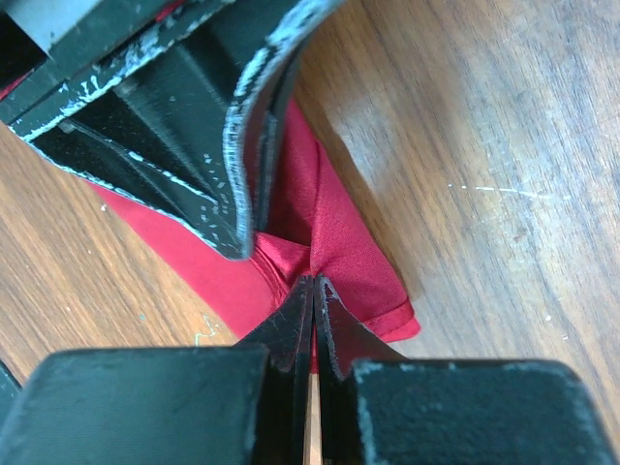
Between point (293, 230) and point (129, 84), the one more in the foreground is point (129, 84).
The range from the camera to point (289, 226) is 16cm.
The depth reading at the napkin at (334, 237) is 15cm.
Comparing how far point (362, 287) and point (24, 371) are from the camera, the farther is point (24, 371).
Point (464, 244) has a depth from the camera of 16cm.
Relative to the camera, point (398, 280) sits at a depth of 16cm.
